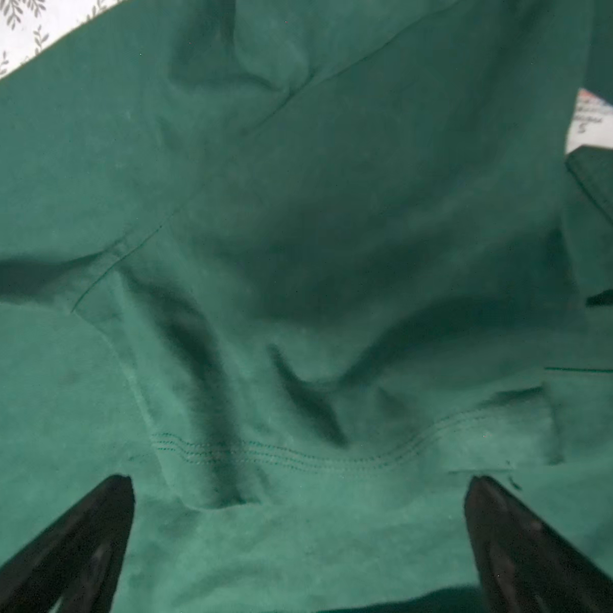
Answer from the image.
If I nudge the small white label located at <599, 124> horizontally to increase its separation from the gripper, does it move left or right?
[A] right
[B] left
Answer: A
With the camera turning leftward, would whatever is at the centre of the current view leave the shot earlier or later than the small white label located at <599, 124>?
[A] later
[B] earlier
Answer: A
